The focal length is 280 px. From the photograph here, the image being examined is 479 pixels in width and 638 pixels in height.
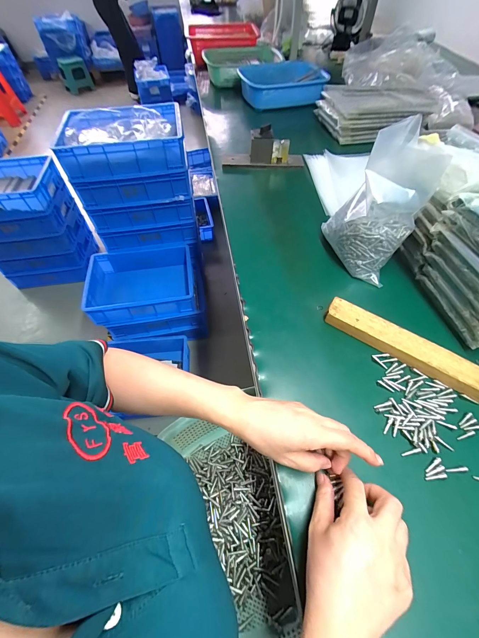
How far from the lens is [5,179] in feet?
4.058

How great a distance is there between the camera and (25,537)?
0.137 meters

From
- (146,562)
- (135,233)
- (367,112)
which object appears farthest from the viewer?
(135,233)

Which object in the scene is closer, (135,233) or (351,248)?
(351,248)

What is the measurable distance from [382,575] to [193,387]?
0.232m

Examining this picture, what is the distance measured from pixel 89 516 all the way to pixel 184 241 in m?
1.127

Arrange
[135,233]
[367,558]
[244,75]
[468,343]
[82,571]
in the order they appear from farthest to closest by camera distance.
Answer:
[135,233] > [244,75] > [468,343] > [367,558] > [82,571]

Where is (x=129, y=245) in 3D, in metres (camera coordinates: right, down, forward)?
(-0.463, -0.310, 1.161)

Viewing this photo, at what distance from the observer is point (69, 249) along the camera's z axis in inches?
50.99

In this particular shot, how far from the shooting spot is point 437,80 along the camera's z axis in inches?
34.38

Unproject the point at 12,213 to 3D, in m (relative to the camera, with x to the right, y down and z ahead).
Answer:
(-0.930, -0.431, 1.131)

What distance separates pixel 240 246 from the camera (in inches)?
21.36

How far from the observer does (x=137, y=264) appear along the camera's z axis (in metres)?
1.224

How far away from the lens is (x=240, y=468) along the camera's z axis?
1.421 ft

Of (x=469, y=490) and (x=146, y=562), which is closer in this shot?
(x=146, y=562)

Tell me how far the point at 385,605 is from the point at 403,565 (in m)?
0.035

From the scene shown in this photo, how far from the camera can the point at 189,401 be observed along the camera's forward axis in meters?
0.306

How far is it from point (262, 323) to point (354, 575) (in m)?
0.303

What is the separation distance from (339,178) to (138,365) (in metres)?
0.725

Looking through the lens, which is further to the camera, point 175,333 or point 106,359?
point 175,333

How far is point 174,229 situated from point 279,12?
984 mm

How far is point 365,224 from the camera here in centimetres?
44.6

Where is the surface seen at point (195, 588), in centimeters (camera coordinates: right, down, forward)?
(-2.8, 17.0, 17.4)
